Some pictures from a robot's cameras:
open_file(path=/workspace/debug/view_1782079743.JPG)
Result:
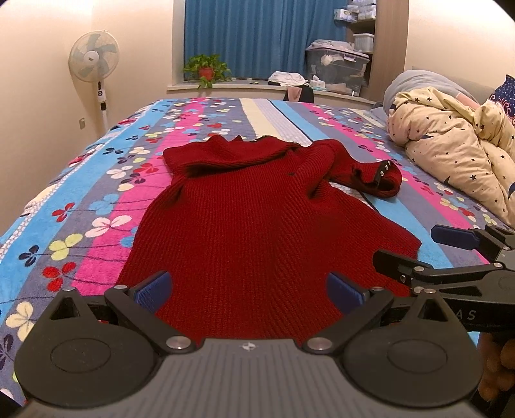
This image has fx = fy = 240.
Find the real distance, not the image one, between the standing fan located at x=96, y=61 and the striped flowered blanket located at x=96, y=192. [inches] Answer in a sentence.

The 3D distance between the standing fan located at x=96, y=61 and the striped flowered blanket located at x=96, y=192 comes to 63 inches.

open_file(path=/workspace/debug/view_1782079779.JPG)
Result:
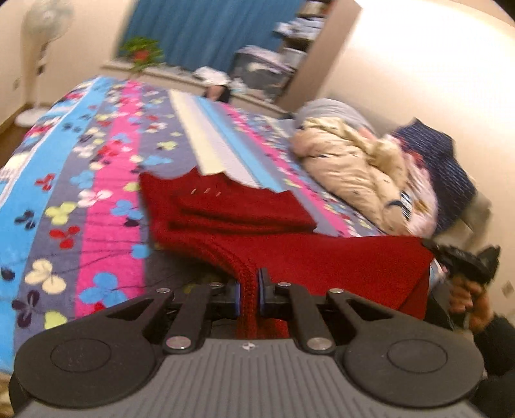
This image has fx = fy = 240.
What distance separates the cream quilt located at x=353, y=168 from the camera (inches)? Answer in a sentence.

The photo places the cream quilt located at x=353, y=168 at a depth of 42 inches.

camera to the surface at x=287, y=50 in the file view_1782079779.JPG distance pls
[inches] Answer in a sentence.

From the look of it, the surface at x=287, y=50 in the file view_1782079779.JPG is 96 inches from the camera.

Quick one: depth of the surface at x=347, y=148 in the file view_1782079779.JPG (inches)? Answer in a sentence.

The surface at x=347, y=148 in the file view_1782079779.JPG sits 43 inches from the camera.

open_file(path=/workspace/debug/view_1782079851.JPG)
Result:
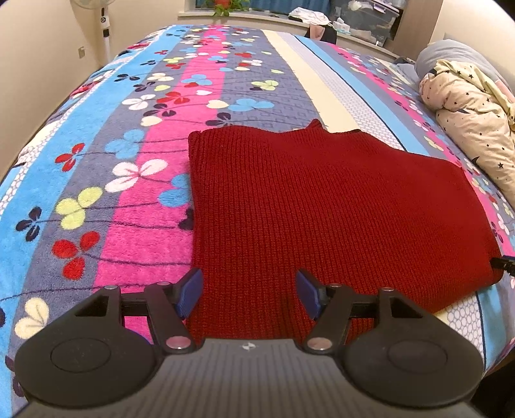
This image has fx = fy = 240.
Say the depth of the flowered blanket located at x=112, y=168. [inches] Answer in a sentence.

In camera coordinates, the flowered blanket located at x=112, y=168 has a depth of 11 inches.

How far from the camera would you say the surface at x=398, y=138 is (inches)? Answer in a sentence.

In camera coordinates, the surface at x=398, y=138 has a depth of 19 inches.

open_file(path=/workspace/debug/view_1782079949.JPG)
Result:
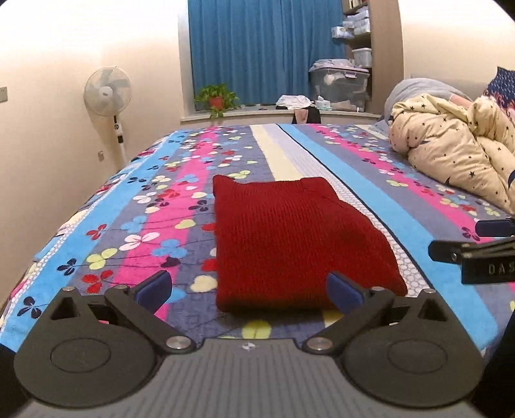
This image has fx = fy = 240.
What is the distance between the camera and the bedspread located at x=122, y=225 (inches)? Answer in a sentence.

The camera is separated from the bedspread located at x=122, y=225 by 20 inches.

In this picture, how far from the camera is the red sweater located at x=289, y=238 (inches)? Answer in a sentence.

From where the picture was taken, the red sweater located at x=289, y=238 is about 13 inches away.

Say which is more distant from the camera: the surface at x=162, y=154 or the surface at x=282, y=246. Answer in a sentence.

Depth comparison of the surface at x=162, y=154 and the surface at x=282, y=246: the farther is the surface at x=162, y=154.

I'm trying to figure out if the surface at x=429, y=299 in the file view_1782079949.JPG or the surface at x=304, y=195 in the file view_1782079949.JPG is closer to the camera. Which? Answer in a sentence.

In the depth comparison of the surface at x=429, y=299 in the file view_1782079949.JPG and the surface at x=304, y=195 in the file view_1782079949.JPG, the closer one is the surface at x=429, y=299 in the file view_1782079949.JPG.

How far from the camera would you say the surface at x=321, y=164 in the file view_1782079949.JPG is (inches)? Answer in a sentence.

The camera depth at the surface at x=321, y=164 in the file view_1782079949.JPG is 33 inches.

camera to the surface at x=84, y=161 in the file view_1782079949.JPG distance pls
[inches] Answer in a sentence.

Relative to the camera, the surface at x=84, y=161 in the file view_1782079949.JPG sits at a depth of 63 inches.

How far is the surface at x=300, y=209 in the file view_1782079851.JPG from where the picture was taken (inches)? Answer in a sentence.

Seen from the camera, the surface at x=300, y=209 in the file view_1782079851.JPG lies at a depth of 10 inches.

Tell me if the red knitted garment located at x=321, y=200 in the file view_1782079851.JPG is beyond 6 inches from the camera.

yes

